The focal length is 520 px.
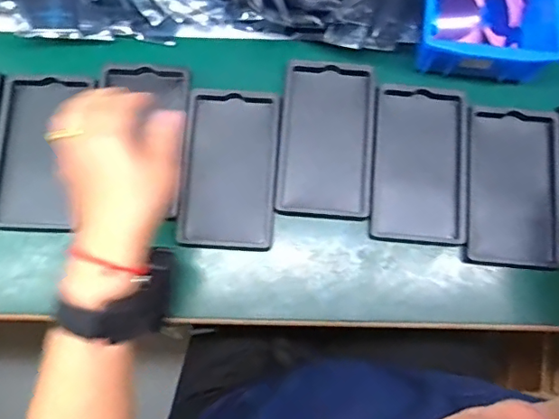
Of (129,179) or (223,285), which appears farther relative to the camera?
(223,285)

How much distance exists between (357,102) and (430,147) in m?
0.088

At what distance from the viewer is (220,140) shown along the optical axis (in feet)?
1.755

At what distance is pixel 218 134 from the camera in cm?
53.6

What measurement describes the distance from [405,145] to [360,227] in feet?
0.318

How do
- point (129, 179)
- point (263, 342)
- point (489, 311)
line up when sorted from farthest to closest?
point (263, 342), point (489, 311), point (129, 179)

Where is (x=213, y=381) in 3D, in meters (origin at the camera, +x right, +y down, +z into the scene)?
(-0.076, 0.198, 0.602)

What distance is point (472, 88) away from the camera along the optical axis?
1.786ft

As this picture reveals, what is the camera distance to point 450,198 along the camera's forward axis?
51.9 centimetres

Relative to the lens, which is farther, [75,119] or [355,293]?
[355,293]

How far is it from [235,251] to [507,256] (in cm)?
26.5

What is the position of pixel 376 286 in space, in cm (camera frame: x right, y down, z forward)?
(9.4, 7.5, 50.9)

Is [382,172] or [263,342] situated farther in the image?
[263,342]

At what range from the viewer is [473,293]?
1.650ft

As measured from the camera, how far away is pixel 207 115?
1.771 ft

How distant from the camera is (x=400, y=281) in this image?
1.663ft

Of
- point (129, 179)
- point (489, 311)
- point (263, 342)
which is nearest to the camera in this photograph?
point (129, 179)

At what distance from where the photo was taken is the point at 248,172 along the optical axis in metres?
0.528

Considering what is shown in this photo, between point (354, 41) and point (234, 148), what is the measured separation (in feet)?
0.536

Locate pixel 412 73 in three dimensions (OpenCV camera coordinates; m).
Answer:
(0.140, -0.144, 0.549)

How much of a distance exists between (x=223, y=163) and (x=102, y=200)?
0.161 metres

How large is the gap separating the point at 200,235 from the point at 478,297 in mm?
276

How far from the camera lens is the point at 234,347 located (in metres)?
0.624
